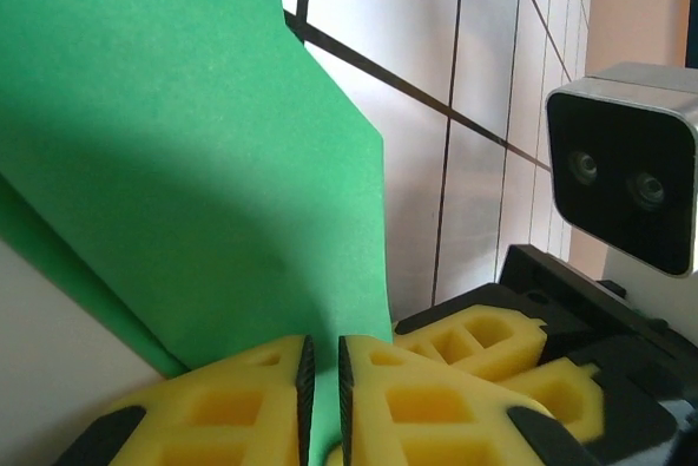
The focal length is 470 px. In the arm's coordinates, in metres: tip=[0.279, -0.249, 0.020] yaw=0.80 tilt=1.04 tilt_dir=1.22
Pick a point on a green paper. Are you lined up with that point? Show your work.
Green paper: pixel (133, 83)
Spot straight below the gripper: (307, 350)
Gap right in the image ≈ -0.035 m
Gap up in the image ≈ 0.051 m
Image right, in the arm's axes = (cos(yaw), sin(yaw)) = (cos(0.80), sin(0.80)) = (0.697, 0.717)
Image up, in the arm's axes = (-sin(yaw), cos(yaw)) = (-0.717, 0.697)
Move = gap right · image right + gap up · image up = -0.035 · (0.697, 0.717) + 0.051 · (-0.717, 0.697) = (-0.061, 0.010) m
Goal = tip + move = (0.279, -0.249) + (-0.061, 0.010) = (0.218, -0.239) m
Distance to move = √((-0.061)² + 0.010²) = 0.062 m
Lined up (within 0.02 m)? 0.062 ≥ 0.02, so no
